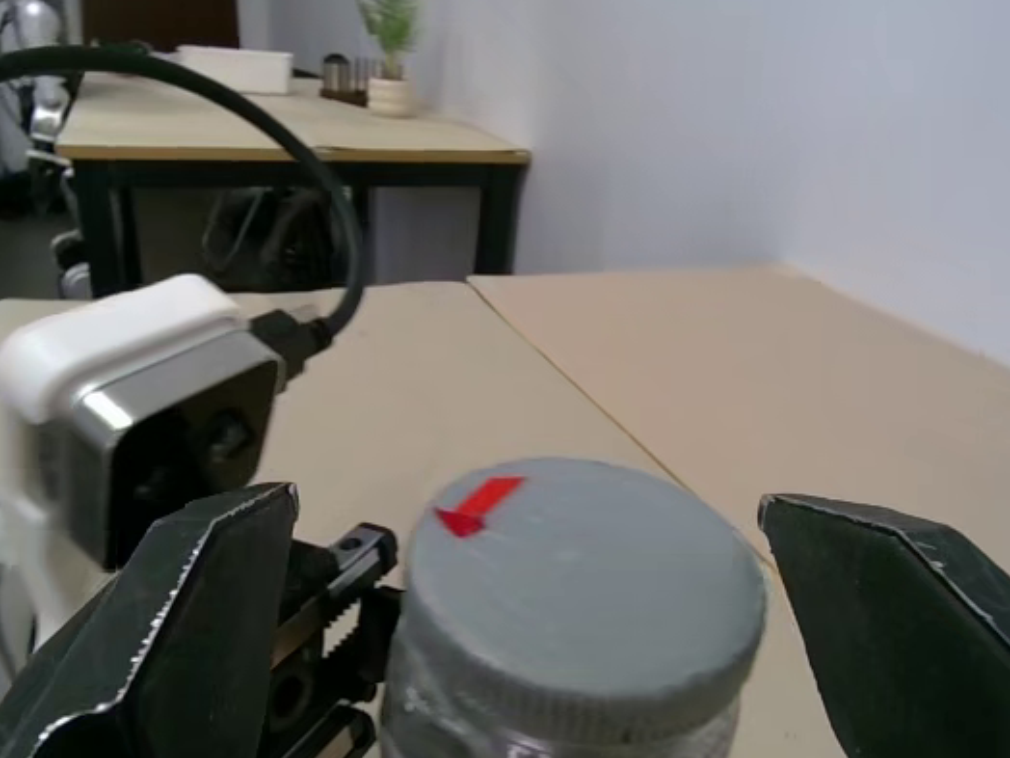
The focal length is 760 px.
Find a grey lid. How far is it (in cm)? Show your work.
Position in the image: (598, 616)
Opposite edges: (407, 584), (761, 619)
Apparent size = sqrt((761 - 407)^2 + (619 - 584)^2) = 356 px
Actual size: about 4.6 cm
Depth = focal length * actual size / apparent size = 760 * 4.6 / 356 = 9.8 cm
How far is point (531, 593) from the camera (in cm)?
9.6
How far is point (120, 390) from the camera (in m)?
0.13
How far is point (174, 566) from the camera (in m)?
0.07
